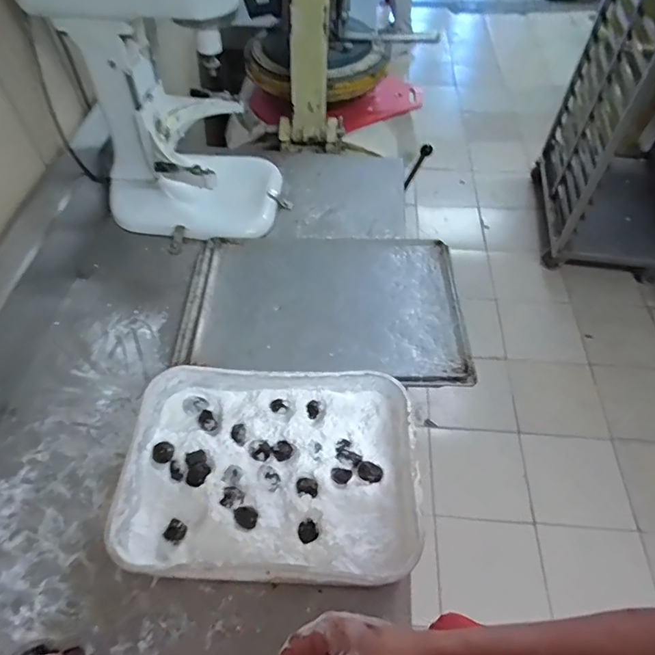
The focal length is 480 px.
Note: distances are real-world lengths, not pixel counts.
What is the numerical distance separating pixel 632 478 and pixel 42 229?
5.735ft

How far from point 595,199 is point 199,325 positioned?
5.246 ft

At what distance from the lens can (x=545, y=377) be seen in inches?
68.62

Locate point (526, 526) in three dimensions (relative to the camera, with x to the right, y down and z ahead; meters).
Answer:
(0.592, 0.595, 1.431)

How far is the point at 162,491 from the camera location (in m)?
0.65

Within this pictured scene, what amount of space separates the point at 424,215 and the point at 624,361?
104.4cm

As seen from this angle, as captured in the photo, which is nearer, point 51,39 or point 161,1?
point 161,1

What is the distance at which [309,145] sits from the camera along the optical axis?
124.9cm

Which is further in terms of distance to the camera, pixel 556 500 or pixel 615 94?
pixel 615 94

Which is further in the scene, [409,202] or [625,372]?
[409,202]

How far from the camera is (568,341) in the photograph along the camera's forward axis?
1.81 m

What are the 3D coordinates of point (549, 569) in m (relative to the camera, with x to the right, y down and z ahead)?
(0.631, 0.690, 1.361)

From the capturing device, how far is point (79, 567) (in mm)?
609

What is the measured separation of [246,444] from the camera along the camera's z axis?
69.1 cm

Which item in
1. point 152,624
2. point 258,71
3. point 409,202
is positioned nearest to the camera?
point 152,624

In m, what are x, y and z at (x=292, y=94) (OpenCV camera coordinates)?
(-0.088, -0.567, 1.186)

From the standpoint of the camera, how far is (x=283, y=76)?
1.24 meters

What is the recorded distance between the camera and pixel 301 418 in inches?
28.22

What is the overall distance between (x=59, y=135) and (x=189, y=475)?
2.194 feet

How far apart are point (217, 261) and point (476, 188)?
75.78 inches

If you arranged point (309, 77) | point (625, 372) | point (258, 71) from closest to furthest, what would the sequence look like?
point (309, 77)
point (258, 71)
point (625, 372)

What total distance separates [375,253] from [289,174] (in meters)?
0.33

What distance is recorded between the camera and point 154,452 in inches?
26.29
